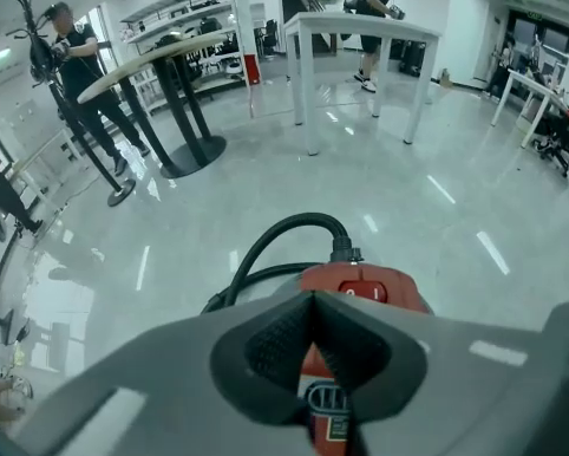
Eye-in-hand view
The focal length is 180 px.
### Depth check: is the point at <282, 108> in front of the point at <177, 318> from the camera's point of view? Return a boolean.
False

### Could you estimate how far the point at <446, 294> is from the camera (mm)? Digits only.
442

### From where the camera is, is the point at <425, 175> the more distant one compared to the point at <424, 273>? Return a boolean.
True

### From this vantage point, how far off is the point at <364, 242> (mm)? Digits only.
613

